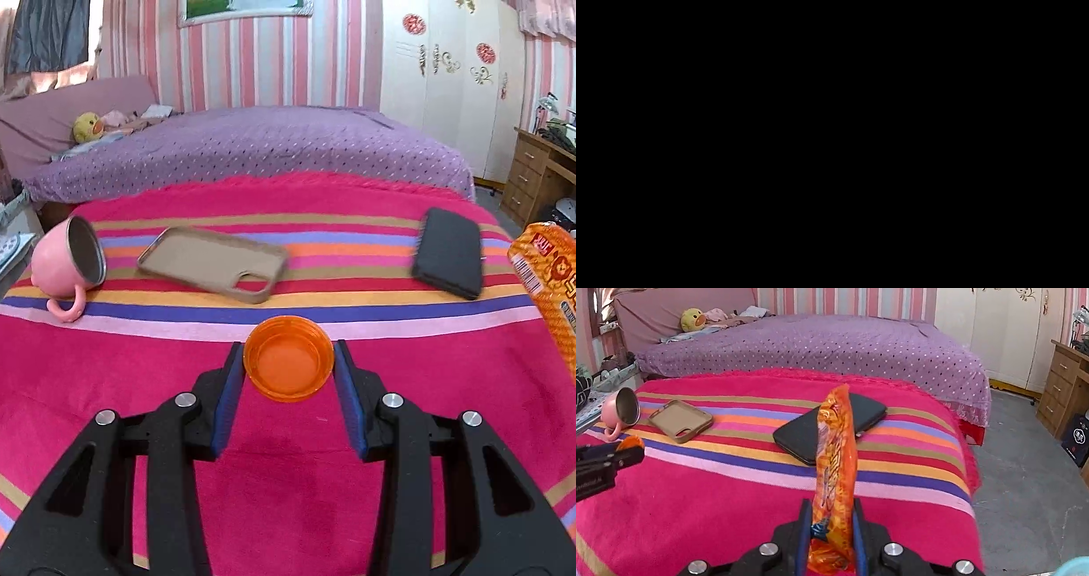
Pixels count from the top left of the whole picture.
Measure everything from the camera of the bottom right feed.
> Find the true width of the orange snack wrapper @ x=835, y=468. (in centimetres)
Roughly 2.2 centimetres.
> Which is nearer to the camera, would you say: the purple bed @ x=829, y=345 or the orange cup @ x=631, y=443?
The orange cup is in front.
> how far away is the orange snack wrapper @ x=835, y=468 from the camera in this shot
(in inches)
Approximately 5.1 inches.
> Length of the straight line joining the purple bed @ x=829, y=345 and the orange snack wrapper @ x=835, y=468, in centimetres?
I get 93.9 centimetres.
